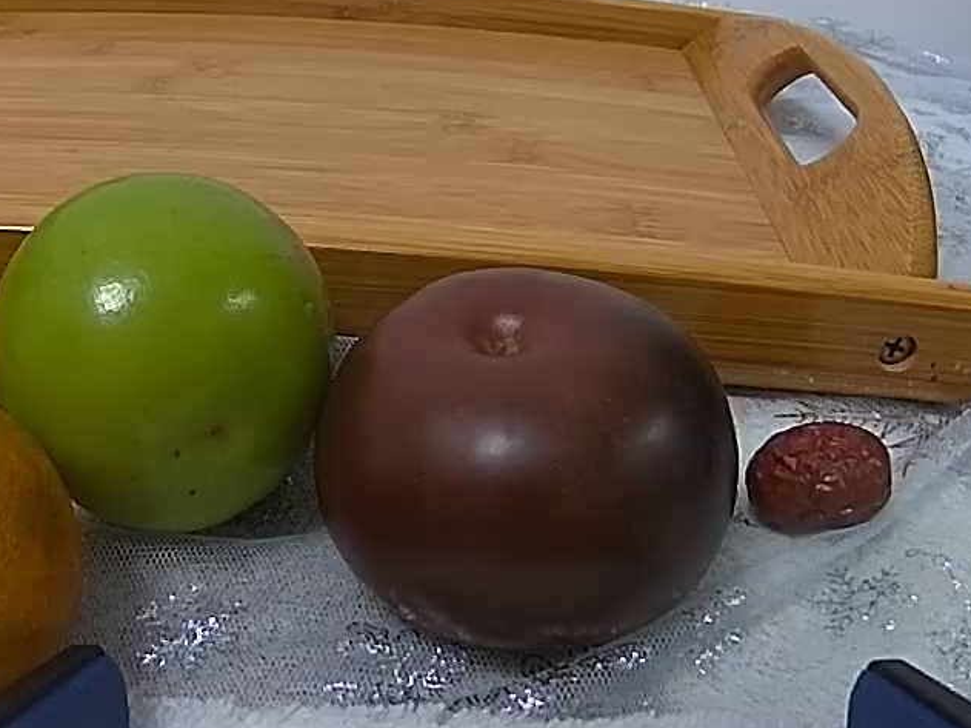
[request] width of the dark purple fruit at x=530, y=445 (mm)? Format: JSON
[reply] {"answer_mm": 62}
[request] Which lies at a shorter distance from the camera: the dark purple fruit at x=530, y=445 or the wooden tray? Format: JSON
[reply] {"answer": "dark purple fruit"}
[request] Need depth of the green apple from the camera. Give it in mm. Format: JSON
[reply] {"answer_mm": 164}
